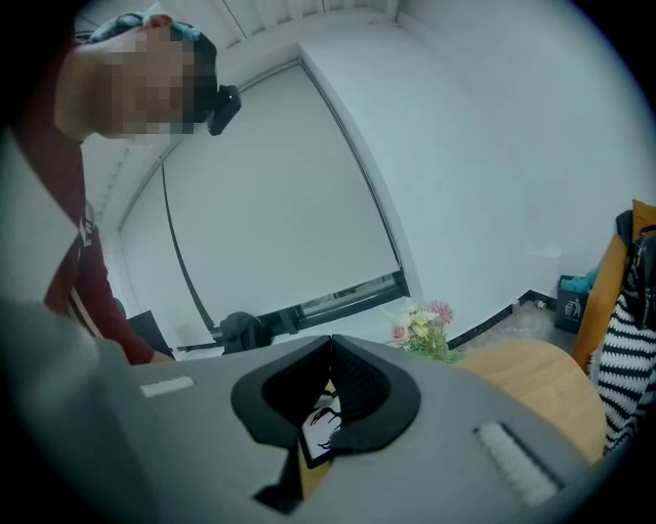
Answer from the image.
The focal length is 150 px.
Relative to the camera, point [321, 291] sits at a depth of 1.024 m.
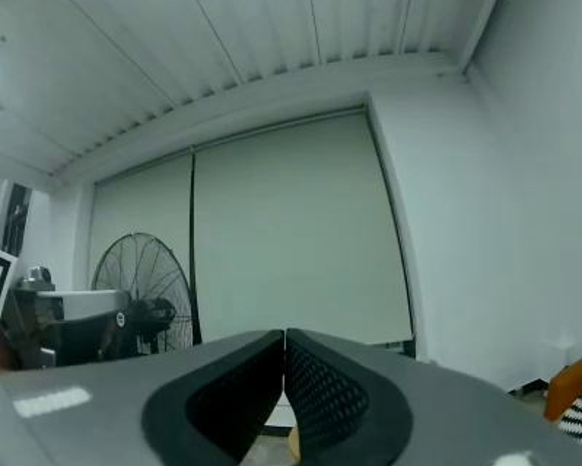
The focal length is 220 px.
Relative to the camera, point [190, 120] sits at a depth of 1.879 m.
